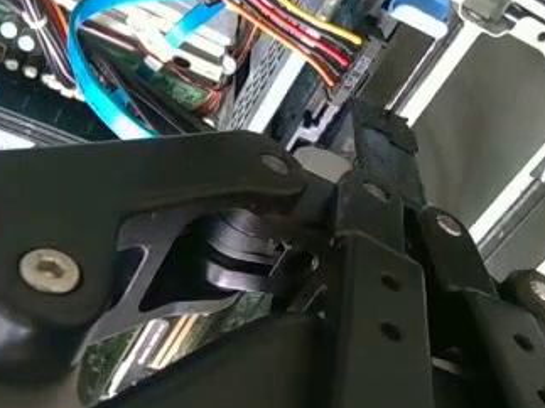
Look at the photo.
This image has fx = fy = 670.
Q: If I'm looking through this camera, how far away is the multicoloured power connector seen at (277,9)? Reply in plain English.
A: Approximately 0.185 m.
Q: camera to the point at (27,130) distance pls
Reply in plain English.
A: I'd estimate 0.349 m.
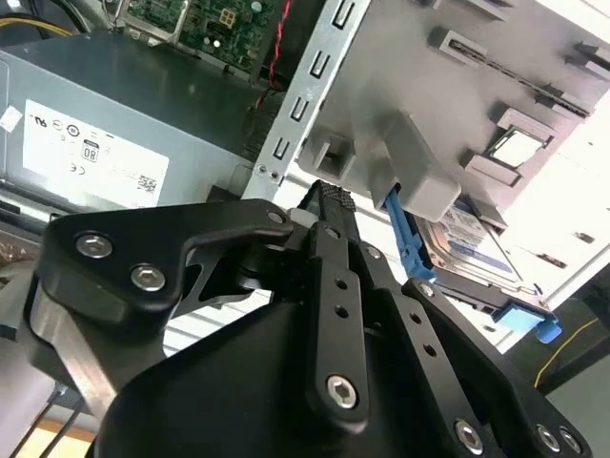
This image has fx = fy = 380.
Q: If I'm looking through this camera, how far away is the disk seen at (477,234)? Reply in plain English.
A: Approximately 0.320 m.
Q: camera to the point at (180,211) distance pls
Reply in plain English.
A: I'd estimate 0.095 m.
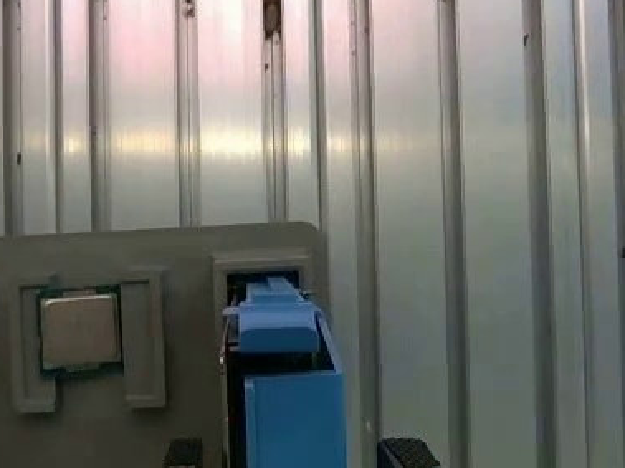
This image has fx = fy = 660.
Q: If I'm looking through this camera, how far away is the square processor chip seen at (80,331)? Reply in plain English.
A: Approximately 0.271 m.
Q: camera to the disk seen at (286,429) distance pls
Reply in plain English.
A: I'd estimate 0.137 m.
